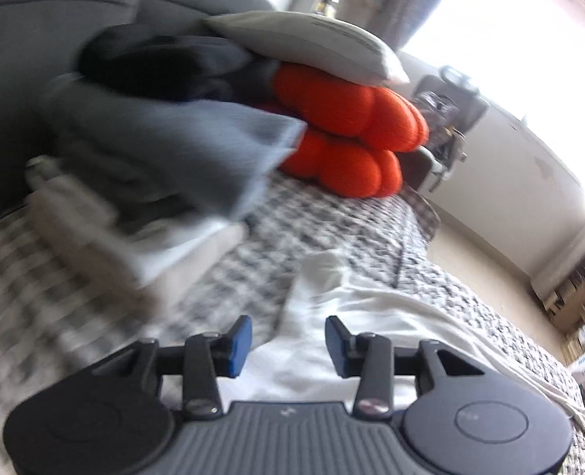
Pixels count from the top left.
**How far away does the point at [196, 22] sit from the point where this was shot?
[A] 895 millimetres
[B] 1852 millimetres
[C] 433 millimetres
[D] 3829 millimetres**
[C] 433 millimetres

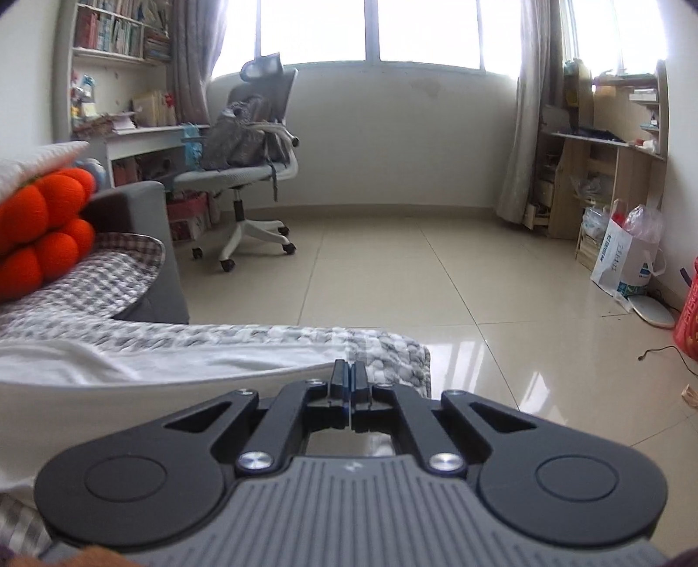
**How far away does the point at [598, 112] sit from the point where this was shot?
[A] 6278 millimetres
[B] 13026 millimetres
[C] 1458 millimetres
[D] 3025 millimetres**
[C] 1458 millimetres

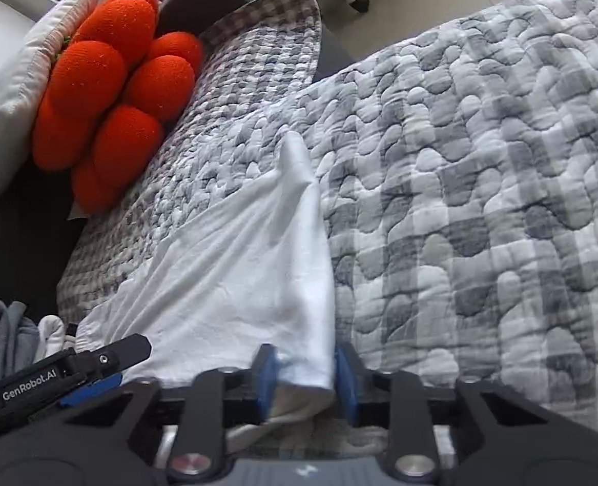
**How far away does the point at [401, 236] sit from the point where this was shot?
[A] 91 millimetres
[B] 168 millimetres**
[B] 168 millimetres

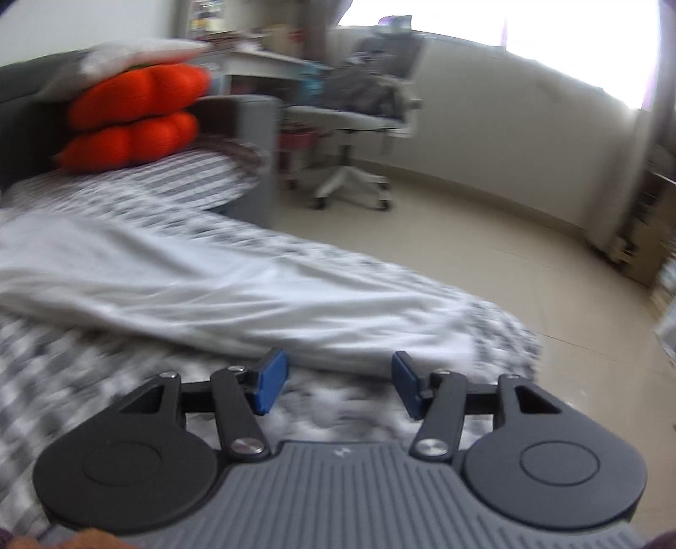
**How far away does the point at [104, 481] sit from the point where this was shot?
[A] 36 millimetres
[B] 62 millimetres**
[A] 36 millimetres

